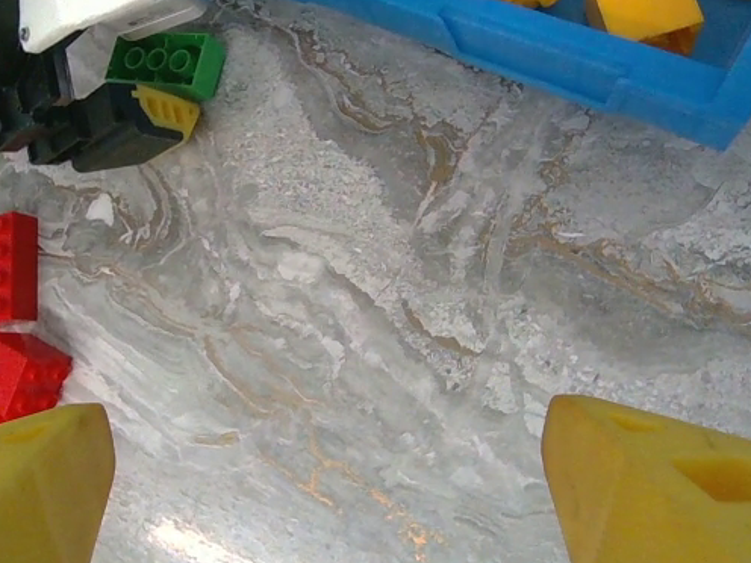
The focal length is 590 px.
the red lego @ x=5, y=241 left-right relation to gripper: left
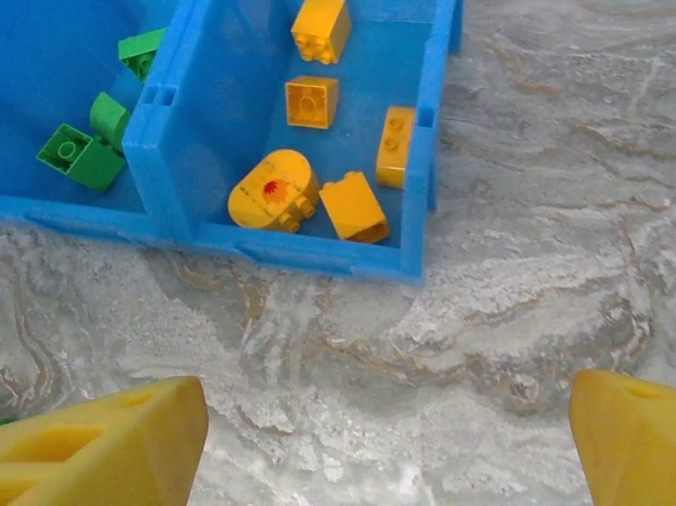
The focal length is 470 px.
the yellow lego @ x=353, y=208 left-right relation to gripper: left
